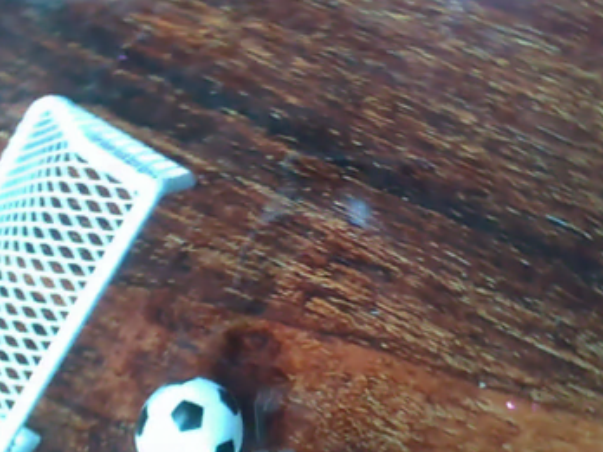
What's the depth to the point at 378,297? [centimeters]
I'd say 27.5 cm.
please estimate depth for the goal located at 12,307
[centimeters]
It's 22.2 cm away.
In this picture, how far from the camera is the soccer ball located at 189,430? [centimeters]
It's roughly 24.3 cm from the lens.
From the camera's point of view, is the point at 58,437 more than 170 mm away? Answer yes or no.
Yes
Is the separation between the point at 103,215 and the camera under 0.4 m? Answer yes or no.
Yes
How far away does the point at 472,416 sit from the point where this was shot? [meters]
It's roughly 0.278 m from the lens.
